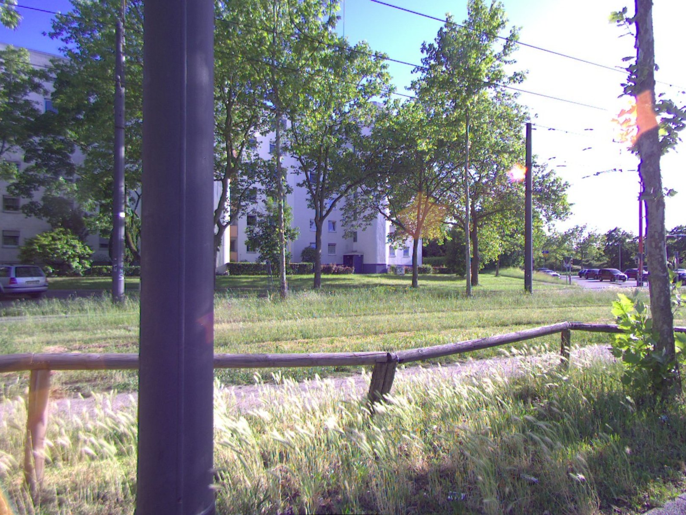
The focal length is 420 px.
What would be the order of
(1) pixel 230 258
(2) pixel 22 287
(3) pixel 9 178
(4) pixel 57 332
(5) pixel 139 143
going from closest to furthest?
(5) pixel 139 143 → (4) pixel 57 332 → (2) pixel 22 287 → (3) pixel 9 178 → (1) pixel 230 258

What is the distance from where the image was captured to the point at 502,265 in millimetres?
66021

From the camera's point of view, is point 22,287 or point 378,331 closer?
point 378,331

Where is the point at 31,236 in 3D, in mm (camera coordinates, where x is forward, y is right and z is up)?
(32667, -23992, 1513)

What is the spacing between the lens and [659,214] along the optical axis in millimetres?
4320

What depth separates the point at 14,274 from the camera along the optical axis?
1744 cm

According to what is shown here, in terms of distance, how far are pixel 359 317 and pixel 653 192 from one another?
7153mm

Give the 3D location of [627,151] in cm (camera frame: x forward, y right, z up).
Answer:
(454, 306, 109)

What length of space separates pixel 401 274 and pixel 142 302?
112 ft

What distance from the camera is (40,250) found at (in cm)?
3202

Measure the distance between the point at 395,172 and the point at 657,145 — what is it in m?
25.1

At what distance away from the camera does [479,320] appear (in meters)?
10.2

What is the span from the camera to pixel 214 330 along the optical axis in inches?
315

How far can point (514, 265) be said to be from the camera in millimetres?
63511

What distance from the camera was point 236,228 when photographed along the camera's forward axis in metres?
46.0

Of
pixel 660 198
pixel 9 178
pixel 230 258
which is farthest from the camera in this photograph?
pixel 230 258

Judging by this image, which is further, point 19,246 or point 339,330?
point 19,246

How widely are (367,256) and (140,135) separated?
5002 cm

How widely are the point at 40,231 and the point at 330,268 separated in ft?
88.8

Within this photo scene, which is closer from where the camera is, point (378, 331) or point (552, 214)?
point (378, 331)

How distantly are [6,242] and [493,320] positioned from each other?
131 ft

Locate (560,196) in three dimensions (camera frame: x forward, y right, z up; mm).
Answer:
(30742, 15829, 4260)

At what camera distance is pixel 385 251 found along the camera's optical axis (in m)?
58.2
